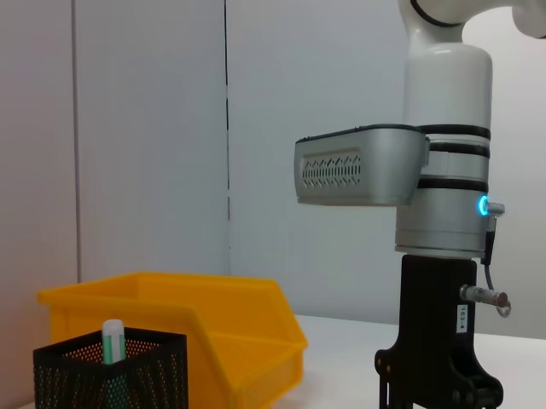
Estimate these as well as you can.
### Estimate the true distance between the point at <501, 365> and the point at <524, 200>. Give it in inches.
around 11.4 in

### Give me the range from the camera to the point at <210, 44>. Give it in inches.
around 35.7 in

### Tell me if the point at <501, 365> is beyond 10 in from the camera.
yes

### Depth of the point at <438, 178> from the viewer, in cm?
around 32.5 cm

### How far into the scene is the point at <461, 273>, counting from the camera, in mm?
around 327 mm

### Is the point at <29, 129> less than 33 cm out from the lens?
no

